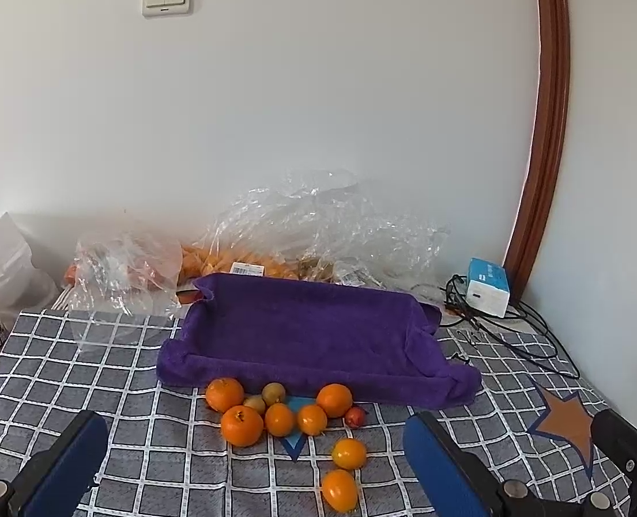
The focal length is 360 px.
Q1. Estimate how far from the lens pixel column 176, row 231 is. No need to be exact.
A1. 64 cm.

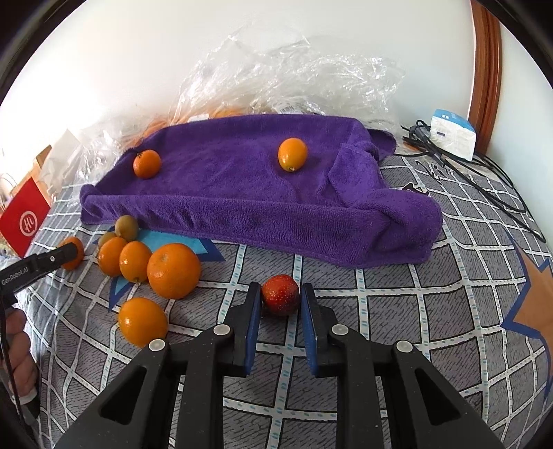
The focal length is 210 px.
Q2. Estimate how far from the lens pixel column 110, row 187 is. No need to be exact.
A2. 22 cm.

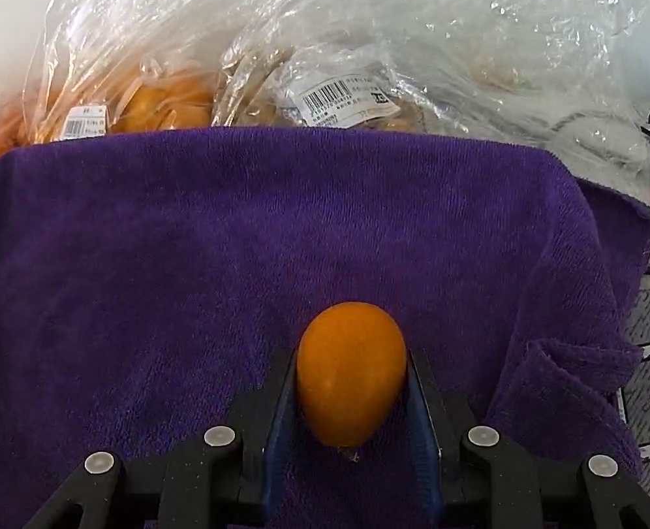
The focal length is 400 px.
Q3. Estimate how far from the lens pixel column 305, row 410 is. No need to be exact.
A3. 10 cm.

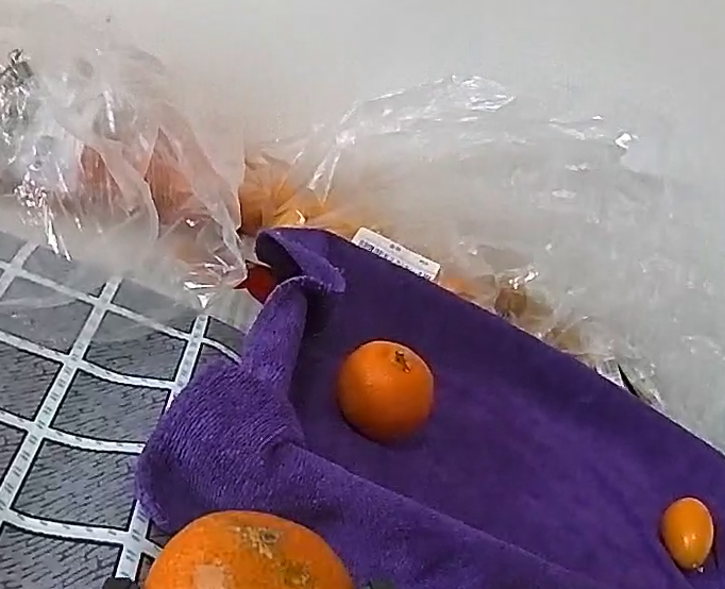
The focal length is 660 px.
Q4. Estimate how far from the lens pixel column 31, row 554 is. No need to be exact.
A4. 15 cm.

